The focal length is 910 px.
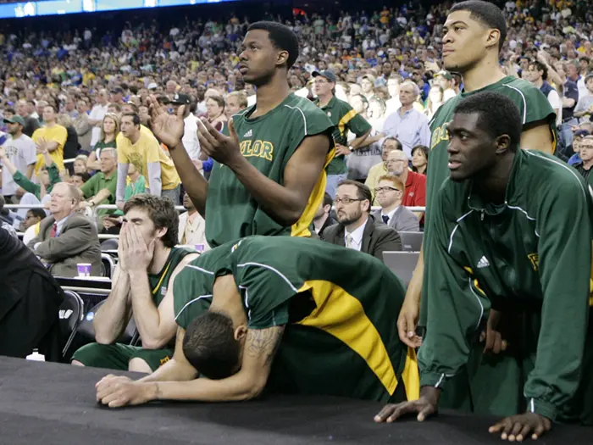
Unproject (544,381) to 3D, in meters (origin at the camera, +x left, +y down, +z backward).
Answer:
(-0.66, 0.42, -2.43)

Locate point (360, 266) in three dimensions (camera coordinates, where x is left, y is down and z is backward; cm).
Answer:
(-23, 16, -327)

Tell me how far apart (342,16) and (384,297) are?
2136 cm

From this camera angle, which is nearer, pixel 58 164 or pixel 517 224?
pixel 517 224

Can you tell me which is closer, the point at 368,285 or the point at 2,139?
the point at 368,285

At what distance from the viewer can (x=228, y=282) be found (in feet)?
10.00

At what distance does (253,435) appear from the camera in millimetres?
2482

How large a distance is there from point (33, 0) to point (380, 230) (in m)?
24.8

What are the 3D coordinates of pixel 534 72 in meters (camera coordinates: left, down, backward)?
(-2.44, -1.53, -9.30)

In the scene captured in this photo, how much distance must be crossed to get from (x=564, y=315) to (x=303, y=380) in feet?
3.86

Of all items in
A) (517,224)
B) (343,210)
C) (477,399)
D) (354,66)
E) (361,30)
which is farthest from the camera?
(361,30)

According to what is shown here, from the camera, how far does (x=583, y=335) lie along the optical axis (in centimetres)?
247

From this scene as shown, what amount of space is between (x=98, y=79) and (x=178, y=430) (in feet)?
72.4

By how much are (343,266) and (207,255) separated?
0.49 metres

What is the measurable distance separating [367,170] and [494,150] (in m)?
6.85

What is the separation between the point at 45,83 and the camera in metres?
25.1

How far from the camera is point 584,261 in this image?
251 cm

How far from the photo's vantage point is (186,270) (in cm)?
330

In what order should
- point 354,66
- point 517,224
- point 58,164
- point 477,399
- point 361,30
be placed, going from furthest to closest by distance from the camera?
point 361,30 > point 354,66 > point 58,164 > point 477,399 > point 517,224

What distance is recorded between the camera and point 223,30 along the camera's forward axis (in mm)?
25875

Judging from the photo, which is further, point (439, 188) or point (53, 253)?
point (53, 253)

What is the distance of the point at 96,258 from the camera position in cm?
688

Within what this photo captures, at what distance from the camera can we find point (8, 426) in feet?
8.41
